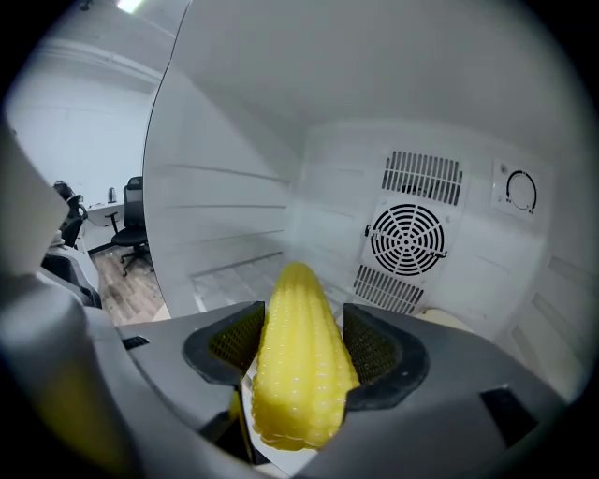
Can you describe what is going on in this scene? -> A gripper with dark-padded fingers holds a yellow ear of corn inside what looks like an empty white refrigerator compartment. The back wall has vents and a round grille, and the side walls have ridges for shelves. Off to the left is a room with an office chair and a wood-look floor.
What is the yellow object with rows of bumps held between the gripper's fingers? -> It is an ear of corn, possibly a toy one.
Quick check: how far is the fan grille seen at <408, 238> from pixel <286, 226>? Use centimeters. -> It comes to 17.6 centimeters.
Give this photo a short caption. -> Gripper holding corn inside an open fridge
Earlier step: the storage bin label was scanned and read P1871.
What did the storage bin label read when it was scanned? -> P1871
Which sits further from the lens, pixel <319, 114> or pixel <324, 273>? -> It's pixel <324, 273>.
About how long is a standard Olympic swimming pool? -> 50 metres
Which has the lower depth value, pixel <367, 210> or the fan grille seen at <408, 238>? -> Should be the fan grille seen at <408, 238>.
